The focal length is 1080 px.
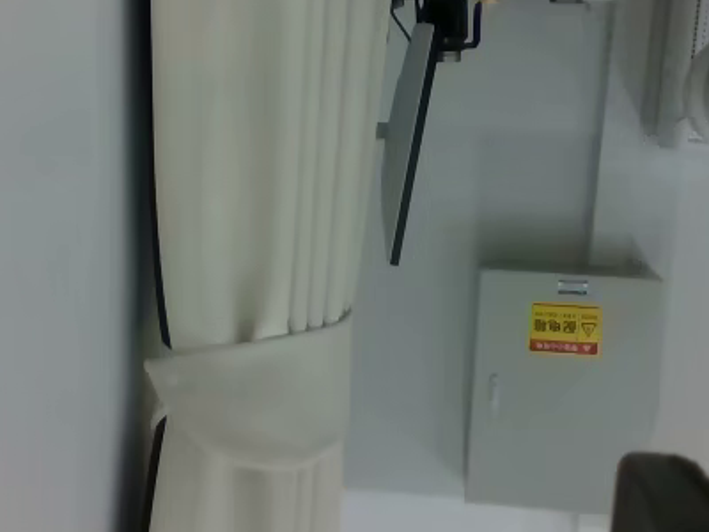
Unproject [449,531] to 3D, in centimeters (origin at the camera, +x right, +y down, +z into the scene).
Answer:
(25.6, 72.0, 297.0)

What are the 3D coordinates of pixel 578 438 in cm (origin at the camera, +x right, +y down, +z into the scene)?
(57.4, 44.4, 282.0)

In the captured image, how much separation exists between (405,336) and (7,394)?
2362 mm

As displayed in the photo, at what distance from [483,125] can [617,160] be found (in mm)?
342

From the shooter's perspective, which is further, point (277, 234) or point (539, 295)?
point (539, 295)

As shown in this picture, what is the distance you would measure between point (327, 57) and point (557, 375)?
85.29 inches

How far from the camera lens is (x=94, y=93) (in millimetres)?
648

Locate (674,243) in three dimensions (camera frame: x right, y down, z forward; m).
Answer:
(0.792, -0.056, 2.722)

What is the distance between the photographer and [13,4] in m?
0.514

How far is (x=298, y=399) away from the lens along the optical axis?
0.794 m

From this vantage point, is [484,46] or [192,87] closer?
[192,87]

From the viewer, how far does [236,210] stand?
0.745m

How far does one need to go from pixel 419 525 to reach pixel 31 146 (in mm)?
2576

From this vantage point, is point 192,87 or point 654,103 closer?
point 192,87

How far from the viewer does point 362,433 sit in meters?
2.975

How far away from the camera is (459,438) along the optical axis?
291.8 cm

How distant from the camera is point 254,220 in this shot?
748 mm

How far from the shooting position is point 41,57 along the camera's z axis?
55.6 centimetres

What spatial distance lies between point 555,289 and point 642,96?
520 mm

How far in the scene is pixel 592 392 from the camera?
109.89 inches

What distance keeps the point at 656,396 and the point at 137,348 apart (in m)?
2.181
